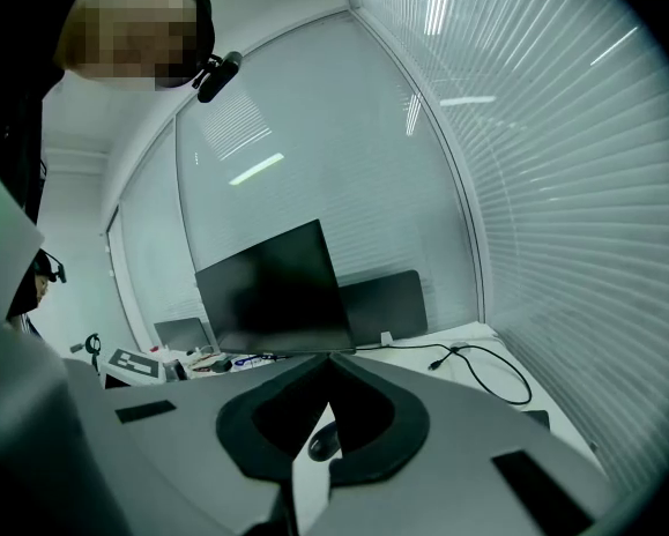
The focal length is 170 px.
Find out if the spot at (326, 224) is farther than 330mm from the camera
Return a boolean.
True

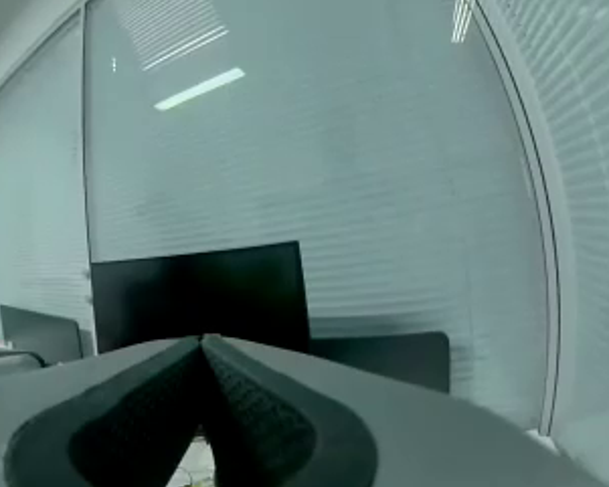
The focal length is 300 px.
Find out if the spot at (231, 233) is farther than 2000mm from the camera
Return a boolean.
False

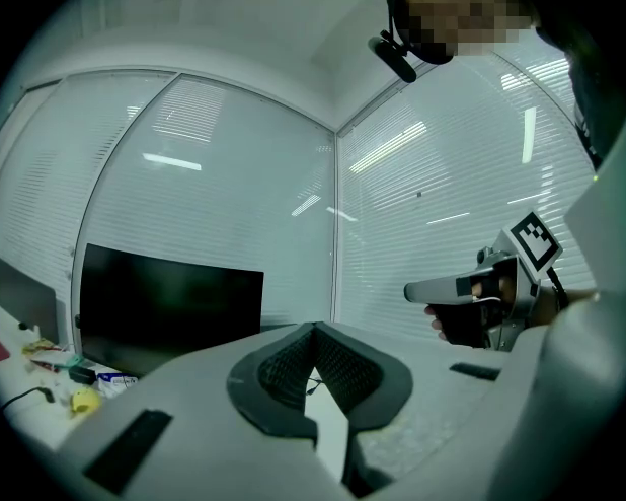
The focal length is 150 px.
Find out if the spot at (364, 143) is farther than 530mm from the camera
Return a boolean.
True

